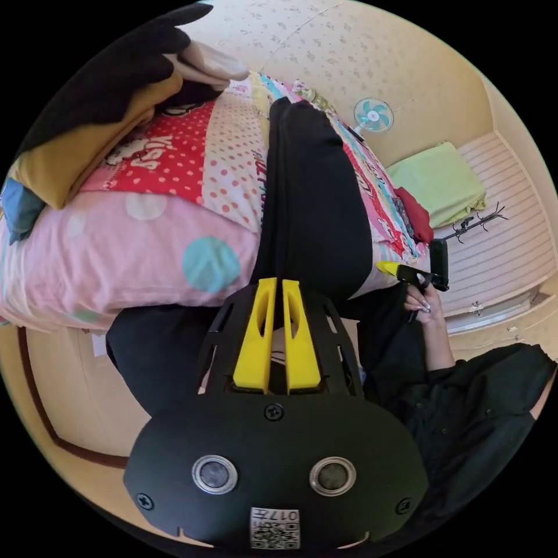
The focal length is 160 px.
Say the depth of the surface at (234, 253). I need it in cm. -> 18.6cm
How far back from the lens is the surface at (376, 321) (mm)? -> 559mm
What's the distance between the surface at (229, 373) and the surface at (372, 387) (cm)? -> 54.2cm
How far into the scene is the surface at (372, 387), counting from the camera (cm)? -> 40.6cm
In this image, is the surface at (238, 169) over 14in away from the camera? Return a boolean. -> False
